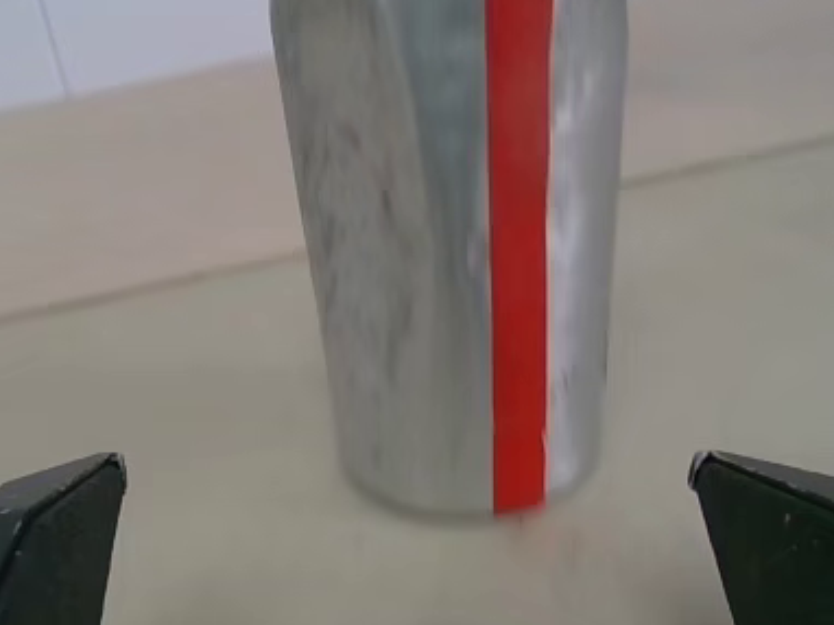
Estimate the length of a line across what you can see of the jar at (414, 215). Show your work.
Actual size ≈ 5.3 cm
Edges: (302, 215), (614, 215)
Size in the image = 614 − 302 = 312 px
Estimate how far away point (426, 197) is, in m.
0.131
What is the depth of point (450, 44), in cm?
11.9
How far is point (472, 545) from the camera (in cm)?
15.2
